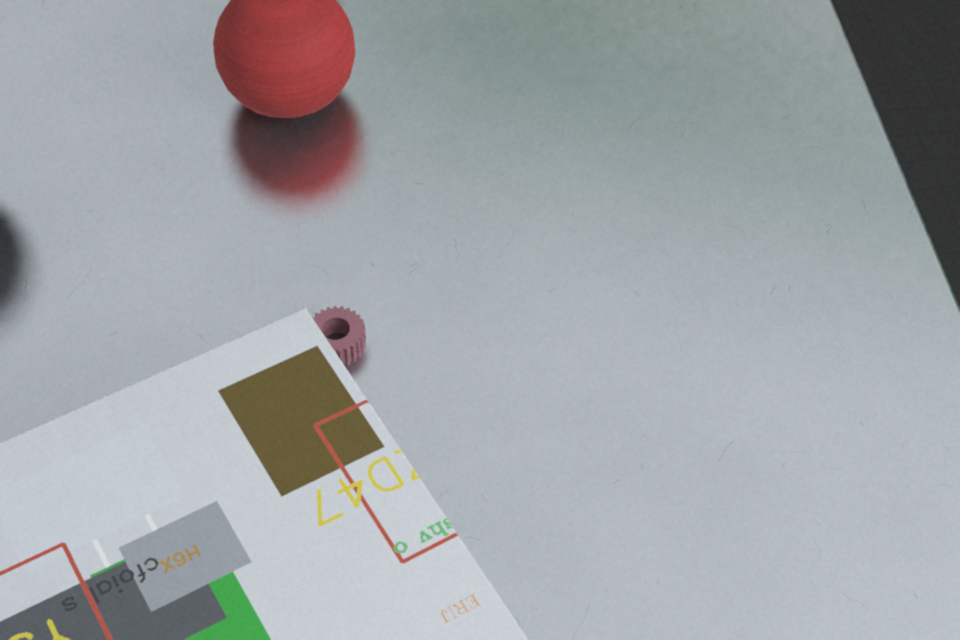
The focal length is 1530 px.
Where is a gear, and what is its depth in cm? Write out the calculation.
Pixel: (344, 326)
Edge pixels: (329, 307), (360, 353)
Span in the image = √((360 − 329)² + (353 − 307)²) = 55 px
Physical span ≈ 2.4 cm
Distance from the camera = focal length × physical span / span in the image = 1530 × 2.4 / 55 = 66.8 cm
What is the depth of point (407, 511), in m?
0.52
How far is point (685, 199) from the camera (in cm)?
69.2
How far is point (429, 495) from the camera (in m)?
0.53
